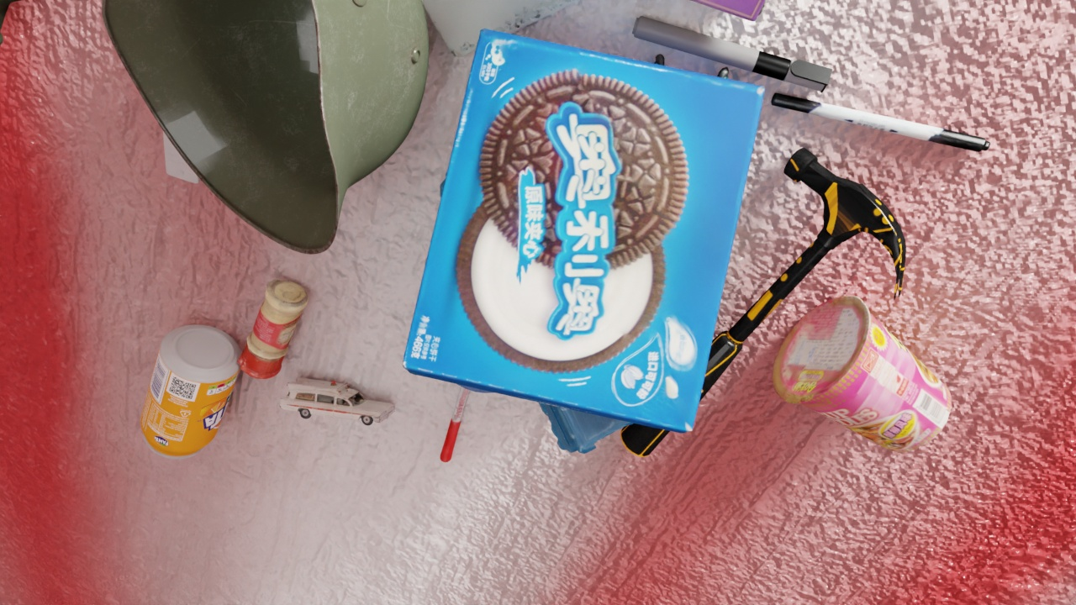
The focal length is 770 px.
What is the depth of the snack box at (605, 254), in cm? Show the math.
Endpoints: (613, 55), (539, 402)
Real size ≈ 24.3 cm
Apparent size = √((613 − 539)² + (402 − 55)²) = 355 px
Depth = focal length × real size / apparent size = 770 × 24.3 / 355 = 52.7 cm
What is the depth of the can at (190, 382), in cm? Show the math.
Endpoints: (208, 325), (172, 456)
Real size ≈ 14.2 cm
Apparent size = √((208 − 172)² + (456 − 325)²) = 136 px
Depth = focal length × real size / apparent size = 770 × 14.2 / 136 = 80.4 cm
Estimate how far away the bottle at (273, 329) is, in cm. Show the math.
Endpoints: (292, 280), (254, 378)
Real size ≈ 10.4 cm
Apparent size = √((292 − 254)² + (378 − 280)²) = 105 px
Depth = focal length × real size / apparent size = 770 × 10.4 / 105 = 76.3 cm
